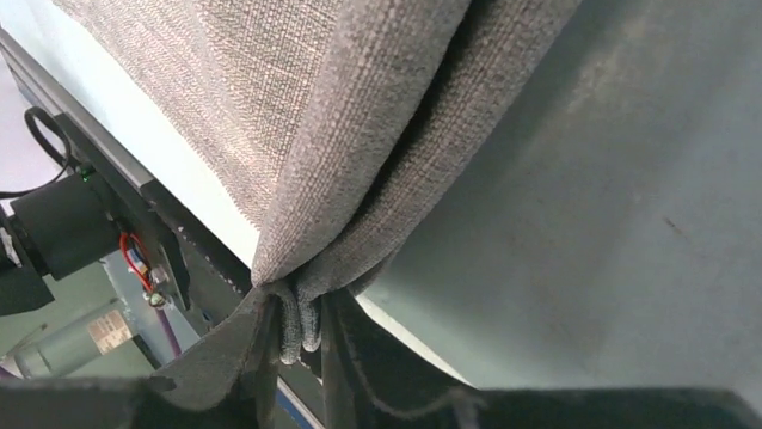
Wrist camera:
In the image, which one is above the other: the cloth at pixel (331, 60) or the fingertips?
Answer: The cloth at pixel (331, 60)
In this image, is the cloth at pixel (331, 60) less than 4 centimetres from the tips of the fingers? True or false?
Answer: False
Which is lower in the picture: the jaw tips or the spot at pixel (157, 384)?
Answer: The spot at pixel (157, 384)
